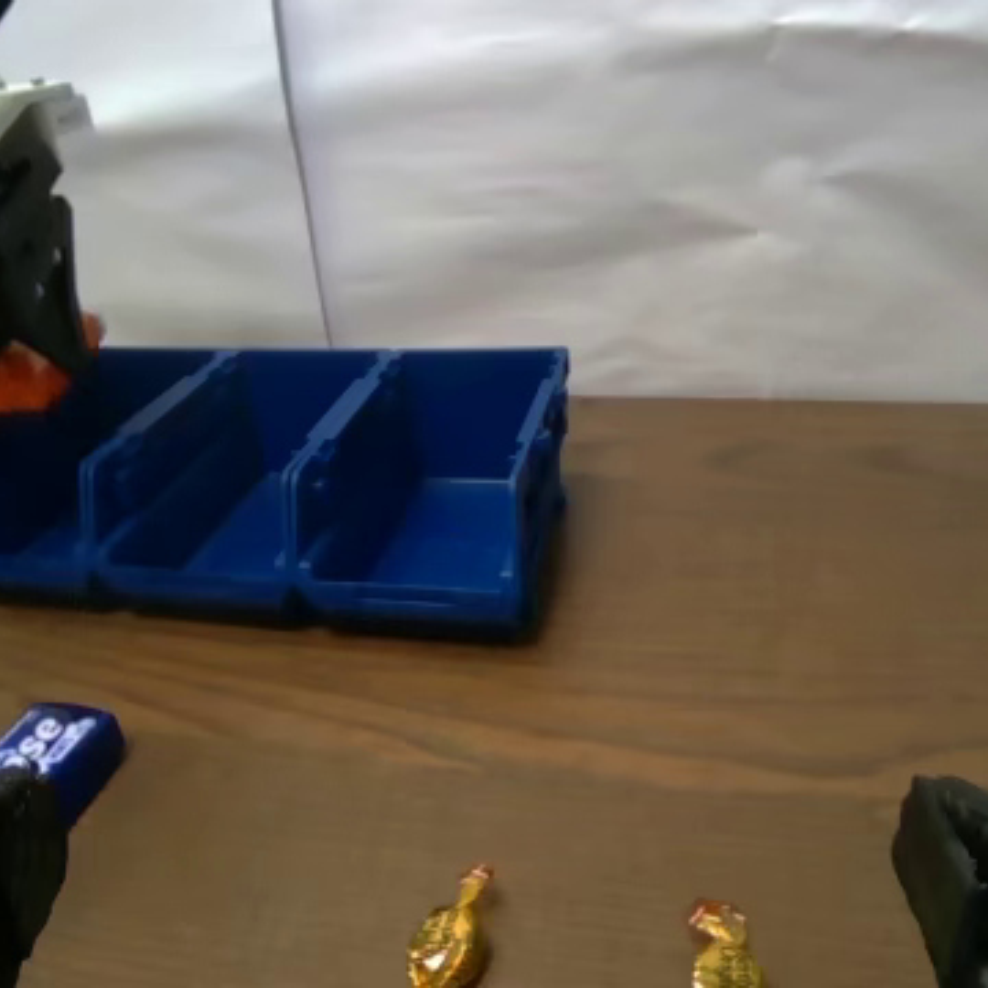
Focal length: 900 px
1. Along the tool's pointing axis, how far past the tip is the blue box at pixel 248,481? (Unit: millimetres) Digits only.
378
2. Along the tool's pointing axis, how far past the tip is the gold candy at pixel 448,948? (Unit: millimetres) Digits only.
92
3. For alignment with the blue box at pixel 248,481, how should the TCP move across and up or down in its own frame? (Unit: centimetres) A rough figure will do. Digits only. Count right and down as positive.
[-14, 16]
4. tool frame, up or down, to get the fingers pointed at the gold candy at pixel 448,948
down
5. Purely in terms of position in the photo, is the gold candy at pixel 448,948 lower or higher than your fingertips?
lower
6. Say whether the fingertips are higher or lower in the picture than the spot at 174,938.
higher
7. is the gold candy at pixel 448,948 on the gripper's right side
no
